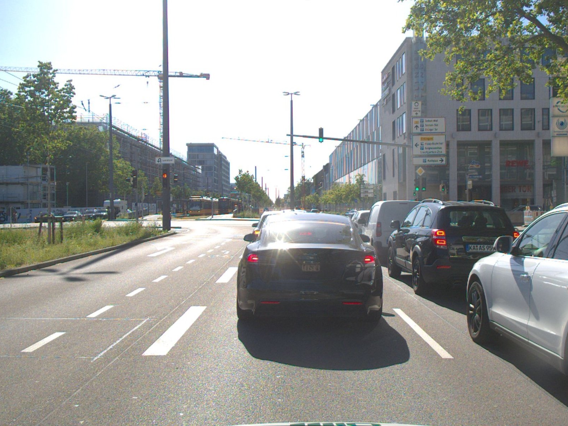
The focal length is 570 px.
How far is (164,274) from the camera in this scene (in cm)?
1321

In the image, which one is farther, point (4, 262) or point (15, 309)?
point (4, 262)

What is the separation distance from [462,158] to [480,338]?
225 feet

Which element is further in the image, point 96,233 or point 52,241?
point 96,233

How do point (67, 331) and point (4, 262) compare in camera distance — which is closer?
point (67, 331)

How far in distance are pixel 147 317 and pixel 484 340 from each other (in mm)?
4533

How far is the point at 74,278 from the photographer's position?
485 inches

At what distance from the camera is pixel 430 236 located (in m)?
10.1

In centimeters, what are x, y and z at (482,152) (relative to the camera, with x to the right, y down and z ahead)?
(2516, -723, 7156)

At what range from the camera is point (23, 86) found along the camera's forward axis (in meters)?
18.8

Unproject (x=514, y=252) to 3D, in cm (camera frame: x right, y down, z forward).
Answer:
(239, 39, 586)

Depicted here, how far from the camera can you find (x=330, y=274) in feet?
23.3

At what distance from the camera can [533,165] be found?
68255 mm

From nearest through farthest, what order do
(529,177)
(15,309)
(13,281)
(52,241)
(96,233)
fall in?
(15,309) < (13,281) < (52,241) < (96,233) < (529,177)

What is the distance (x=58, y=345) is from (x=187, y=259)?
411 inches

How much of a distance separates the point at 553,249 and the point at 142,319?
17.3ft

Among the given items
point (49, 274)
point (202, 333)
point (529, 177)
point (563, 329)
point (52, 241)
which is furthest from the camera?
point (529, 177)

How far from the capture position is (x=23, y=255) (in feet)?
53.9

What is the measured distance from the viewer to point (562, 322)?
186 inches

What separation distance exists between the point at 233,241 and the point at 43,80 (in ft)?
33.1

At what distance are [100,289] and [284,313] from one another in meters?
4.99

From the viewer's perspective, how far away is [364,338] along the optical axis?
6848 mm

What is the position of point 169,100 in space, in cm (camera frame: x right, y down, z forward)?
(-687, -643, 3468)
